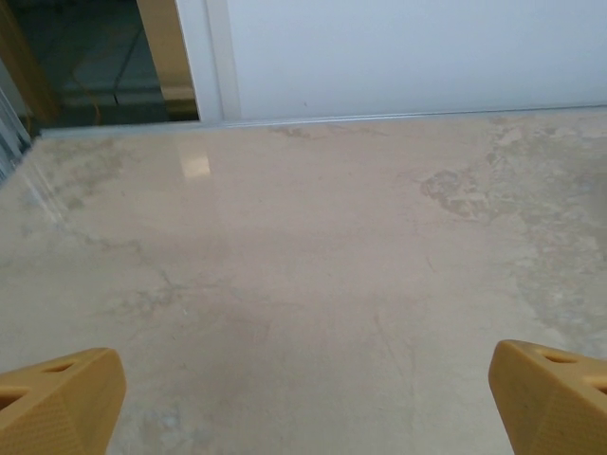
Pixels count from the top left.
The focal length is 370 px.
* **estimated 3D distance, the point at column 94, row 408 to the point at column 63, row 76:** 279.1 centimeters.
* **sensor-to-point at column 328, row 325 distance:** 27.5 centimeters.
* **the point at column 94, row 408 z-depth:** 8.3 centimeters.
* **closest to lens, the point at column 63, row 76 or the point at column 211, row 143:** The point at column 211, row 143.
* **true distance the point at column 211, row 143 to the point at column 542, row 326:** 38.4 centimeters.
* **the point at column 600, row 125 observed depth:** 47.7 centimeters.
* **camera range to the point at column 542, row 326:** 27.3 centimeters.
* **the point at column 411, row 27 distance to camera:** 50.5 centimeters.
